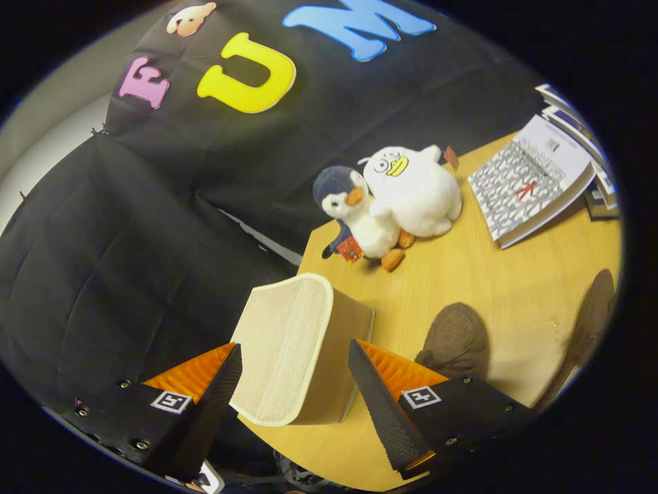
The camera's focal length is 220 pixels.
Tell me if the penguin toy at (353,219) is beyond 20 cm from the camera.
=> Yes.
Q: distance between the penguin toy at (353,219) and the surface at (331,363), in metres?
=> About 0.278 m.
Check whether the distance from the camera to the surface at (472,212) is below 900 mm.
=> Yes.
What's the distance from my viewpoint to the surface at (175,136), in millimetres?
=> About 670 mm.
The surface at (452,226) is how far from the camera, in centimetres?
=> About 38.0 cm.
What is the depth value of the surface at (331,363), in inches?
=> About 10.5 in.
